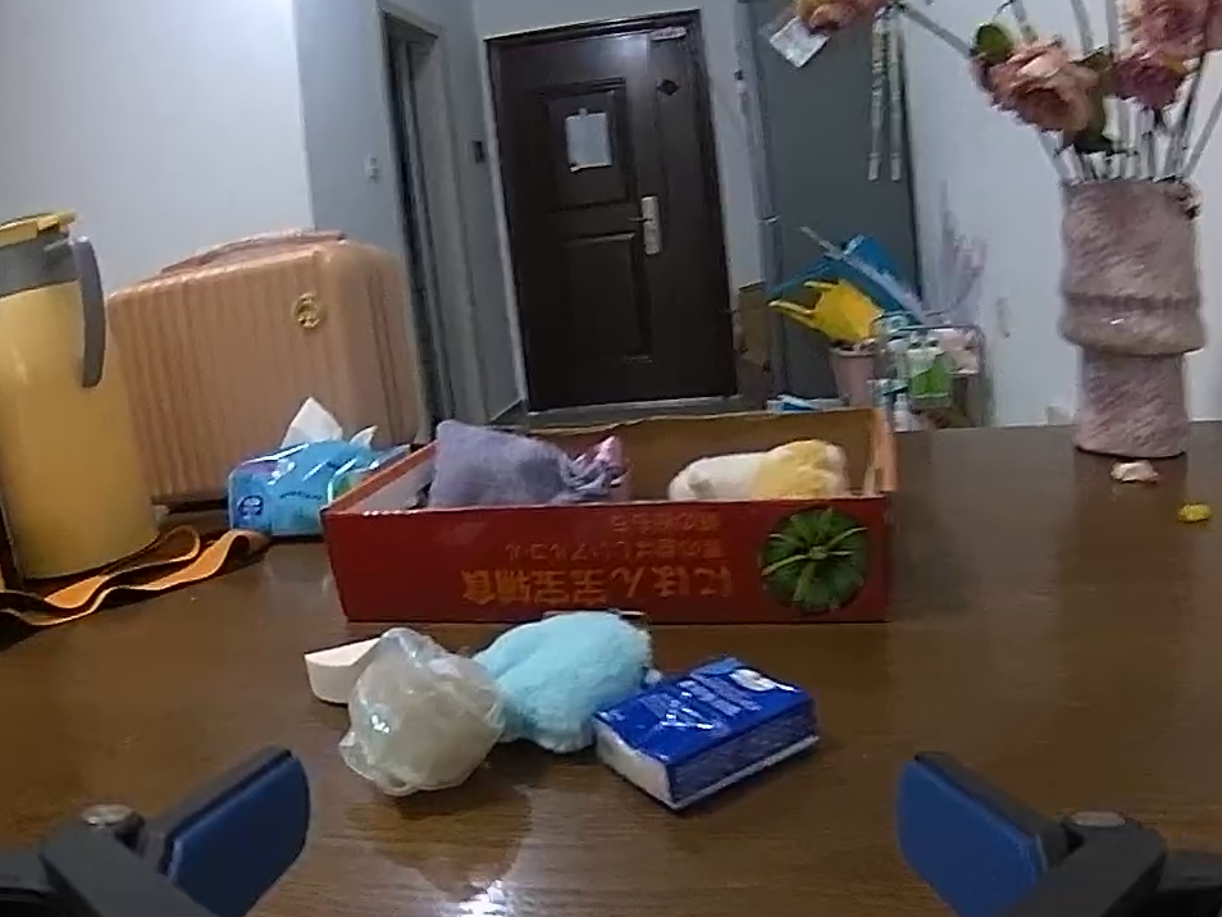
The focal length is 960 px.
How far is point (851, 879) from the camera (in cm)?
30.0
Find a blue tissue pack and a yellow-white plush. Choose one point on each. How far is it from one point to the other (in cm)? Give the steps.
Blue tissue pack: at (708, 730), depth ≈ 35.8 cm
Yellow-white plush: at (766, 468), depth ≈ 61.3 cm
Difference in the image plane ≈ 13.4 cm
Depth difference = 61.3 - 35.8 = 25.5 cm
Straight-line distance = sqrt(difference in the image plane^2 + depth difference^2) = sqrt(13.4^2 + 25.5^2) = 28.8 cm
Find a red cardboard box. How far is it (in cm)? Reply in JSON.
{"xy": [606, 568], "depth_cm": 51.5}
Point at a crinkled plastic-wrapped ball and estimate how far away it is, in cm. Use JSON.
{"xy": [419, 728], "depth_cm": 36.3}
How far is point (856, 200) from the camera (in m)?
3.094
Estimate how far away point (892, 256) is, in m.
3.129
